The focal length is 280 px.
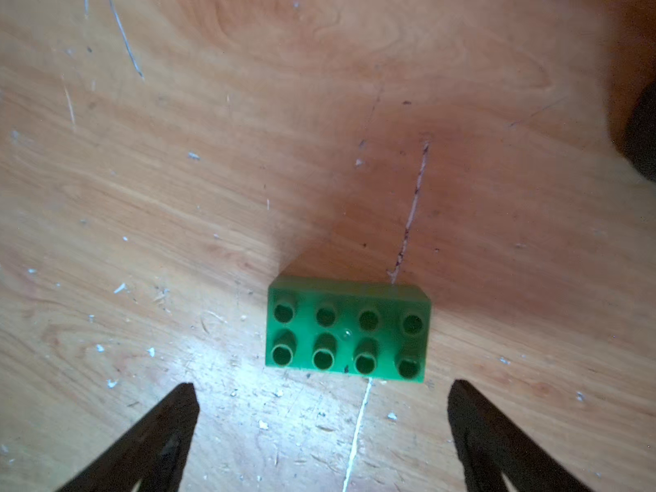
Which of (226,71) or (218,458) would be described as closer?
(226,71)

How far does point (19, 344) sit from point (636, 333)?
0.301m

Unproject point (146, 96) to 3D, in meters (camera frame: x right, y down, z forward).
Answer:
(-0.083, -0.064, 0.124)

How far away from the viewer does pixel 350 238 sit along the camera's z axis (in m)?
0.126

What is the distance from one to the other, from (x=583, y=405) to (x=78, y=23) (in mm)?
282

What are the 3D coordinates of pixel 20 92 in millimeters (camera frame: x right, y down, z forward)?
(-146, -68, 128)

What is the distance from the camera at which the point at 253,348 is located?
136 mm

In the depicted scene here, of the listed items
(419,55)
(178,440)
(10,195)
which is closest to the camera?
(178,440)

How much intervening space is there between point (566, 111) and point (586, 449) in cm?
14.3

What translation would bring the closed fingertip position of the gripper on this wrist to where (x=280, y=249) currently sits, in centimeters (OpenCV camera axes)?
(-2.2, -4.7, 3.3)

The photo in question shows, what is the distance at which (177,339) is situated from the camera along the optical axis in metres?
0.139

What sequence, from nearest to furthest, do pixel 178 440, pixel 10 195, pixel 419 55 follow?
pixel 178 440 → pixel 419 55 → pixel 10 195

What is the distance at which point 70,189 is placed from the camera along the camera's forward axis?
13.3 cm

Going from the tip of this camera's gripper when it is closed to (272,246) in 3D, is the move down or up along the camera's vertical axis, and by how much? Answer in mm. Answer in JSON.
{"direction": "up", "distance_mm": 49}

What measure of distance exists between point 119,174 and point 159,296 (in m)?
0.058

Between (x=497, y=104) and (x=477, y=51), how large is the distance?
2.2cm

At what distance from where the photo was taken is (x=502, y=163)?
11.8 cm

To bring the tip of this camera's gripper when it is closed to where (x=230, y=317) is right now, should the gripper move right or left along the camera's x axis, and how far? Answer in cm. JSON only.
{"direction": "left", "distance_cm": 4.7}

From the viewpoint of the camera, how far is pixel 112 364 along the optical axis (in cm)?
14.3

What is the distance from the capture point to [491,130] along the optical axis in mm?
117

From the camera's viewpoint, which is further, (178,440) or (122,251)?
(122,251)

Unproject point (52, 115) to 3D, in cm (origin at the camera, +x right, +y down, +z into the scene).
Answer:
(-13.1, -5.8, 12.8)

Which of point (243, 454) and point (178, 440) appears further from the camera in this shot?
point (243, 454)

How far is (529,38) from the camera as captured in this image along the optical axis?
111 millimetres

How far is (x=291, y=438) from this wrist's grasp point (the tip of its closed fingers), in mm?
64

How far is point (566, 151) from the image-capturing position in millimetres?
116

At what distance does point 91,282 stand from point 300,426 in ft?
0.410
